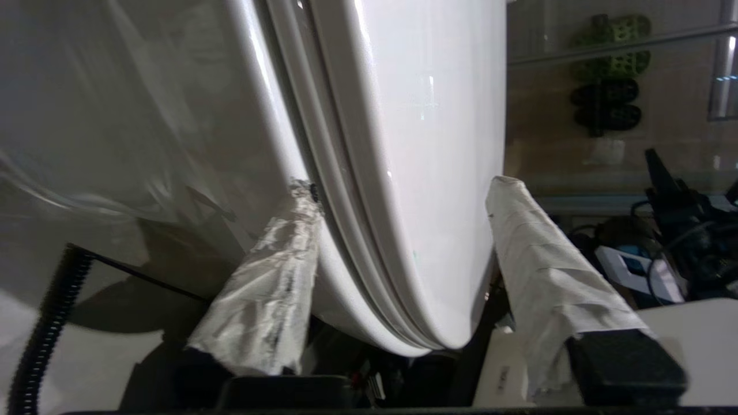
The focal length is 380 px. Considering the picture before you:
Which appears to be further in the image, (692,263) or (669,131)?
(669,131)

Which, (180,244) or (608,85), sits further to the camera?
(608,85)

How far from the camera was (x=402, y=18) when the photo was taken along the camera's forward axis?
0.588ft

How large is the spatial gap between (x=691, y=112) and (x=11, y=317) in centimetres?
192.0

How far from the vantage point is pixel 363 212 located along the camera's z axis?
0.634 ft

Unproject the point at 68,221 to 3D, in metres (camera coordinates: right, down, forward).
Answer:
(-0.377, 0.007, 0.459)

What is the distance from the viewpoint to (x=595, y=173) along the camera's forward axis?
1.541m

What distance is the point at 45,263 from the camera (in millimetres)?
437

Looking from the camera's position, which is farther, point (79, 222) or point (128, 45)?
point (79, 222)

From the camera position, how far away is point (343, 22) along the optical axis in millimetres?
141

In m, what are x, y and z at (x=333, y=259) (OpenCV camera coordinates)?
(-0.020, 0.024, 0.204)

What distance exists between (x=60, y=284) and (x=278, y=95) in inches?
18.12

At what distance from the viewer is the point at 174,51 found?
0.165 metres

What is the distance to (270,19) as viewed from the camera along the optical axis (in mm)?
141

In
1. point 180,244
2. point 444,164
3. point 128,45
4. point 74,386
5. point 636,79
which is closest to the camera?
point 128,45

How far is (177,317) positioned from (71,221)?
207 mm

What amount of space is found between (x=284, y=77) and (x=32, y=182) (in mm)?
440

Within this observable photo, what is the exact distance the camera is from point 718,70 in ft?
4.310

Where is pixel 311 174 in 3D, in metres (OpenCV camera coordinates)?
(-0.028, -0.019, 0.178)

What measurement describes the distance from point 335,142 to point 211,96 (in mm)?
60

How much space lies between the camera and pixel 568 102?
4.982 ft

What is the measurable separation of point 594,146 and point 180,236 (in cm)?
157.7

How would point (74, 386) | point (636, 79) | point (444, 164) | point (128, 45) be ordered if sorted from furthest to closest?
point (636, 79) > point (74, 386) > point (444, 164) > point (128, 45)
